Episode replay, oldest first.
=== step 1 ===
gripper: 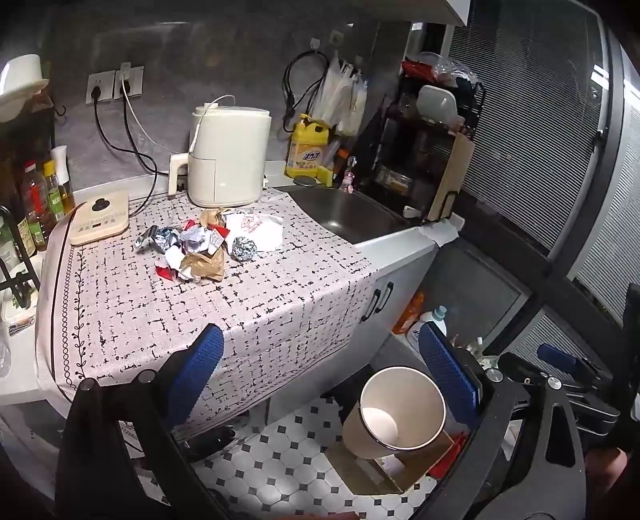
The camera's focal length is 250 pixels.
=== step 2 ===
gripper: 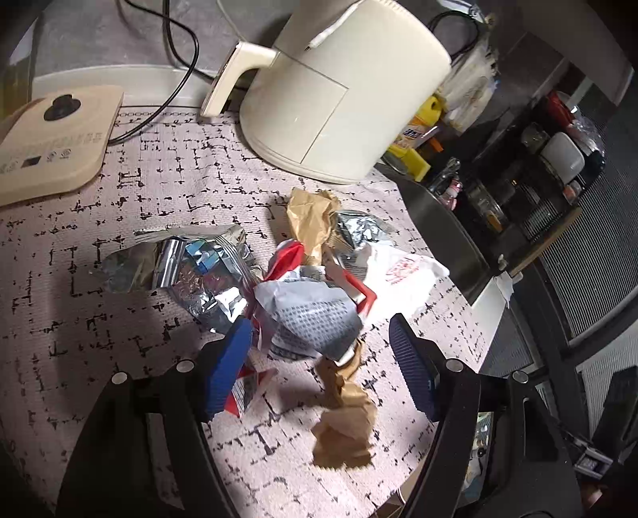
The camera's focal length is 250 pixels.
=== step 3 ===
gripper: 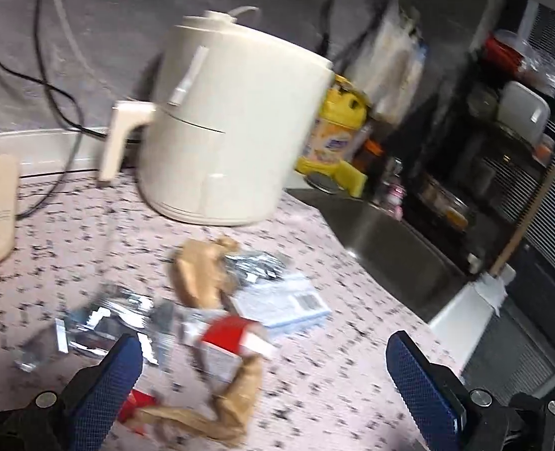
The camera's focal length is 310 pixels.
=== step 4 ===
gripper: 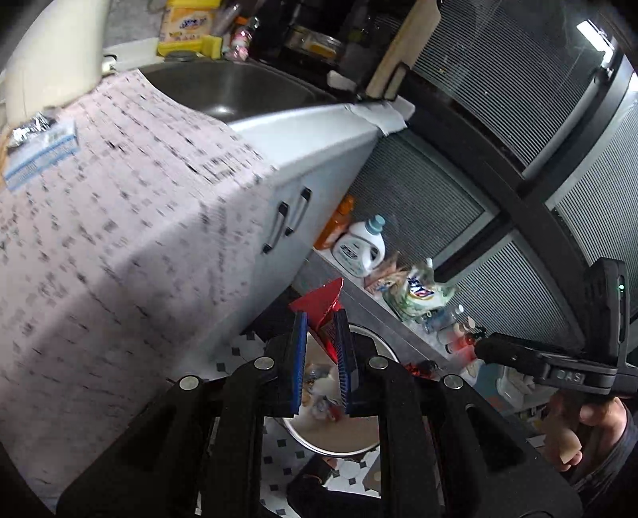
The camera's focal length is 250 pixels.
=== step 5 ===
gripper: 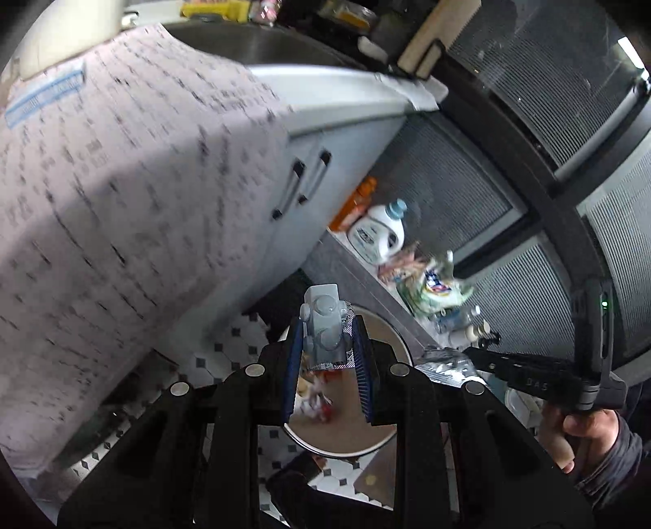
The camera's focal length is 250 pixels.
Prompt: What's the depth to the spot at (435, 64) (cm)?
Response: ~41.2 centimetres

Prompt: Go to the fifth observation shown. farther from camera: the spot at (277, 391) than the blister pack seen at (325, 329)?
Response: no

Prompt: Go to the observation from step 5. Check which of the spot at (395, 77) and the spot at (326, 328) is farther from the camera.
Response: the spot at (395, 77)

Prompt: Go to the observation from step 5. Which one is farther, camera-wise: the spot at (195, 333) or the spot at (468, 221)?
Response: the spot at (468, 221)

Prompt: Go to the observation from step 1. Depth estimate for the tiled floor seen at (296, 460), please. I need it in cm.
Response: ~81.0 centimetres

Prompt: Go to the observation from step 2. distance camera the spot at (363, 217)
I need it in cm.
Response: ~24.9 centimetres

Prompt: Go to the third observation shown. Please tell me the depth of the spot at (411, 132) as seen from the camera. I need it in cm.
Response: ~76.4 centimetres

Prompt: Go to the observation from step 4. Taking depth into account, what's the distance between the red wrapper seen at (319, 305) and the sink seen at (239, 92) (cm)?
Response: ~59.2 centimetres

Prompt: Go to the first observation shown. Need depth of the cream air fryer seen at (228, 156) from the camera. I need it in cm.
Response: ~51.0 centimetres

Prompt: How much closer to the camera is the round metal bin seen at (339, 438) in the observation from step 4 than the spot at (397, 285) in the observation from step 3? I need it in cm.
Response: 33.1 centimetres

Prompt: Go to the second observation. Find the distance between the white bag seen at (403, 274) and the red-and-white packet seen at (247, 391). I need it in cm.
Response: ~17.0 centimetres

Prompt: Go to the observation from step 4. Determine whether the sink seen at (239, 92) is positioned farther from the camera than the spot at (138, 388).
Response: yes

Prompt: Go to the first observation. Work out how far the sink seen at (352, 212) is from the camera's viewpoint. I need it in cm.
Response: ~89.9 centimetres

